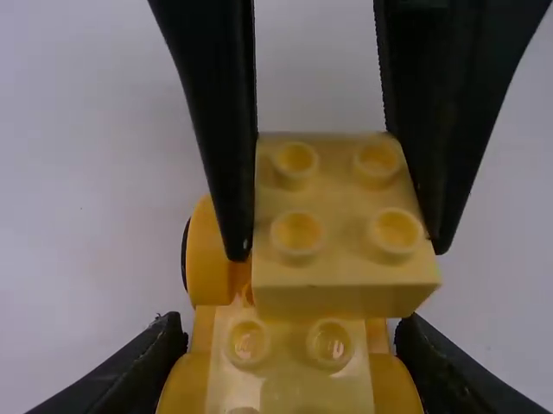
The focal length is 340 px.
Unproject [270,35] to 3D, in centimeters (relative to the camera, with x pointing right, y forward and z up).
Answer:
(-0.8, 20.3, 10.6)

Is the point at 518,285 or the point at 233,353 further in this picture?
the point at 518,285

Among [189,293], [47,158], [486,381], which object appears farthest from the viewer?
[47,158]

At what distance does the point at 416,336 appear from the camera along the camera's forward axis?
3.13 inches

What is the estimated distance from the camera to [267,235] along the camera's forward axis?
0.207ft

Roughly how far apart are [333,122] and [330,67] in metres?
0.04

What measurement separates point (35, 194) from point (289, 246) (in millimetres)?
132

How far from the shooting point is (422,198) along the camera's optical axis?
66 millimetres

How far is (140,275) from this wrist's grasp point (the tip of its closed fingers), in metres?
0.06

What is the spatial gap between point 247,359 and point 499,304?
9.2 cm

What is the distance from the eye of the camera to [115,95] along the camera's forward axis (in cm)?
17.4

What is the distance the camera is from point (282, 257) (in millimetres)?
60

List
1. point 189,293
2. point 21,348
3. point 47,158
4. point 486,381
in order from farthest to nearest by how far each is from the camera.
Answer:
point 47,158 → point 21,348 → point 189,293 → point 486,381

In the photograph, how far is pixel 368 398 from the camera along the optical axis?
6.6 centimetres

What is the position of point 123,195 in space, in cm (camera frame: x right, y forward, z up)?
(-6.7, 13.9, 0.6)

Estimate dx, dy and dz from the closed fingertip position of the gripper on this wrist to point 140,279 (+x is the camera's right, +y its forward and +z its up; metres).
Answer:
(-0.051, 0.024, 0.010)

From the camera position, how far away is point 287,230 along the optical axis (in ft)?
0.20

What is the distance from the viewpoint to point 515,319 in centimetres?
11.0

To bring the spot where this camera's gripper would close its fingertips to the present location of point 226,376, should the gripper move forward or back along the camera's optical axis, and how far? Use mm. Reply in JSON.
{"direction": "back", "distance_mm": 27}

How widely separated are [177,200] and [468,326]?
0.12 metres

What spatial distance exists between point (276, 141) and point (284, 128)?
0.09 m

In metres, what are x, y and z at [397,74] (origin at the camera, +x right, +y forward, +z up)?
(0.026, 0.077, 0.031)

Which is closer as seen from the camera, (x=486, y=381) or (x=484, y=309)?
(x=486, y=381)

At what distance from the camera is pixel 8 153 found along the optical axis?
0.15 m

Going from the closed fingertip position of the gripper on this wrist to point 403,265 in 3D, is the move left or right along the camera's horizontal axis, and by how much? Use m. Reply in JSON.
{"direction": "right", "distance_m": 0.021}

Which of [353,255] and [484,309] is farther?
[484,309]

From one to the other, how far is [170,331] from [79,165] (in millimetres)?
102
